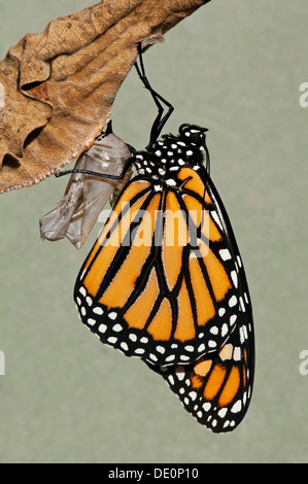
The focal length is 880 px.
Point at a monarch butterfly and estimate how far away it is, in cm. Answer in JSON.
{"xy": [173, 278], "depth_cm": 17.7}
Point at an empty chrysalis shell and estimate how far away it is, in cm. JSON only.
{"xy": [88, 191], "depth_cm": 16.6}
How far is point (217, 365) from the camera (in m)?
0.183
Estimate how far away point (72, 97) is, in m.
0.145
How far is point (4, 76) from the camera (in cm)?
14.2
